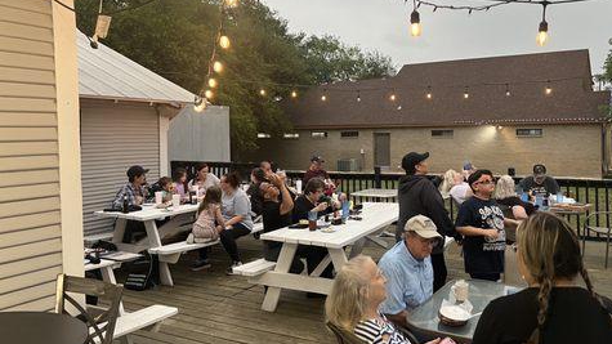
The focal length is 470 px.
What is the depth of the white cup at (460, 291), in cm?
306.1
